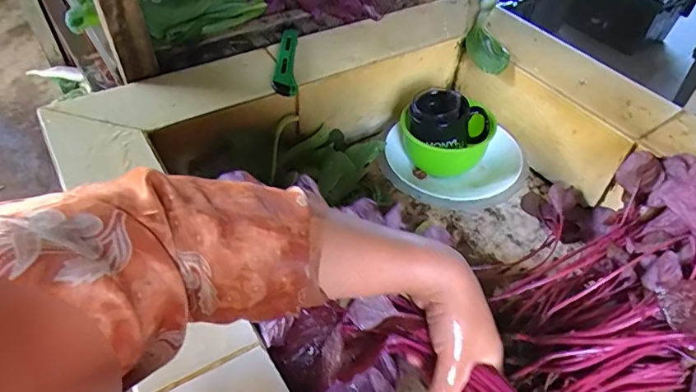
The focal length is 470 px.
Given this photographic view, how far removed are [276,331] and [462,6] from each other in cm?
63.3

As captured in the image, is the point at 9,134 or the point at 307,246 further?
the point at 9,134

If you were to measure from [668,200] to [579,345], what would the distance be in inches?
7.02

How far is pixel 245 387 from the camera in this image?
0.351 meters

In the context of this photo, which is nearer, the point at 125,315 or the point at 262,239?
the point at 125,315

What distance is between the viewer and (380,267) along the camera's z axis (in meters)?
0.326

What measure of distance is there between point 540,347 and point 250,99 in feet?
1.470

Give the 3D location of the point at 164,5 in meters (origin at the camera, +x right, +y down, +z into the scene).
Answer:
(-0.244, -0.253, 0.625)

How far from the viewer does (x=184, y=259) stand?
26.6 cm

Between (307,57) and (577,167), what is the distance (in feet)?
1.354

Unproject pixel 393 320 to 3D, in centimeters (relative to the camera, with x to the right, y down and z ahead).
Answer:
(3.5, 9.6, 36.4)

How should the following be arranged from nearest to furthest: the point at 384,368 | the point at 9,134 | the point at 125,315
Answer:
the point at 125,315, the point at 384,368, the point at 9,134

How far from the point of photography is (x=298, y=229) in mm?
296

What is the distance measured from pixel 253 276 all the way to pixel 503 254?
43.0 cm

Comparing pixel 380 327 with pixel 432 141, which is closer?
pixel 380 327

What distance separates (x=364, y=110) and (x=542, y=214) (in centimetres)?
30.4

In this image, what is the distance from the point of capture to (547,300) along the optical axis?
1.823 feet

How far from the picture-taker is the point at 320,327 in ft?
1.257

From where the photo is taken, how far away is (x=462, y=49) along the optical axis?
0.760m

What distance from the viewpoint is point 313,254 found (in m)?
0.301

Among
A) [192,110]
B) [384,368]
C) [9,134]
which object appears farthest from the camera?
[9,134]

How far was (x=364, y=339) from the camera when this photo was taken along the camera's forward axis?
1.243 ft

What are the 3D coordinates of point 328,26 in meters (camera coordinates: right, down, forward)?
(-0.029, -0.256, 0.711)
